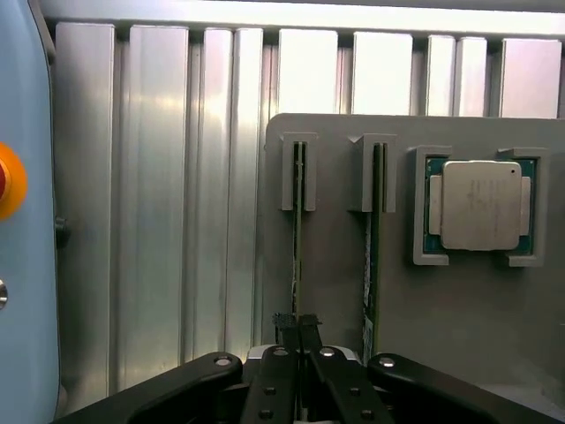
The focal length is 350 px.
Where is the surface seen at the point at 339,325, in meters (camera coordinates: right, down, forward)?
(0.030, 0.058, 0.183)

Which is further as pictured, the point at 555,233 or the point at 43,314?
the point at 555,233

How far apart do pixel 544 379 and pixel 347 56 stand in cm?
20.4

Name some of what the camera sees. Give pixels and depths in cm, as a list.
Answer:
- square processor [480,204]: 16.7 cm
- blue control pendant [23,265]: 15.2 cm
- ram [298,239]: 16.6 cm

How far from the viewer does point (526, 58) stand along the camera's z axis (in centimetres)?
18.5

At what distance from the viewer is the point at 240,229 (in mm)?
188

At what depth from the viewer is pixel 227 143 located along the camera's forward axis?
0.614 ft

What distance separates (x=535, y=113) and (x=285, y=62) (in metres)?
0.138

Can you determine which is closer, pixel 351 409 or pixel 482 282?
pixel 351 409

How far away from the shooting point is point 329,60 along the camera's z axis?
185mm

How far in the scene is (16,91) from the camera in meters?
0.147

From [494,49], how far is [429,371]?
7.10 inches

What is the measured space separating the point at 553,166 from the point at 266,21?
6.70 inches

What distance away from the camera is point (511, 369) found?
0.608 ft

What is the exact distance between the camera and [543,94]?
186mm

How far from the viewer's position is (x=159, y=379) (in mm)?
89

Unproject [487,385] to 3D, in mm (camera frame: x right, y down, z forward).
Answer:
(111, 91, 185)

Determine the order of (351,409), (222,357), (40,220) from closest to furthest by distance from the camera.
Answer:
(351,409) < (222,357) < (40,220)
